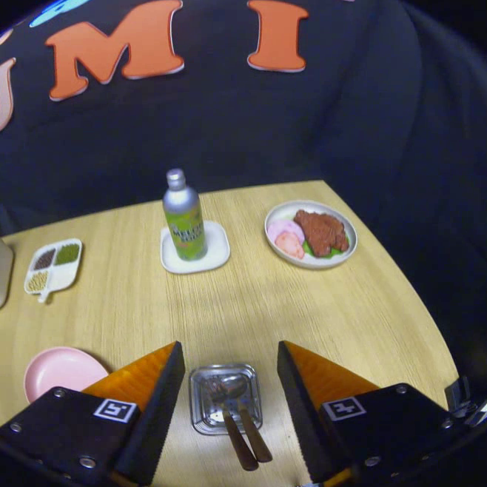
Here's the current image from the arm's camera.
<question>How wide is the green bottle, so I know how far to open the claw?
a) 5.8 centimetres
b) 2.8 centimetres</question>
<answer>a</answer>
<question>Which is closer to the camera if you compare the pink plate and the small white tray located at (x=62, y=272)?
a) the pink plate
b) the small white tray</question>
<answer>a</answer>
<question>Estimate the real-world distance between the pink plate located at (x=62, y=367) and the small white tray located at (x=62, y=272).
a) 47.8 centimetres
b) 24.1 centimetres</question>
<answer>b</answer>
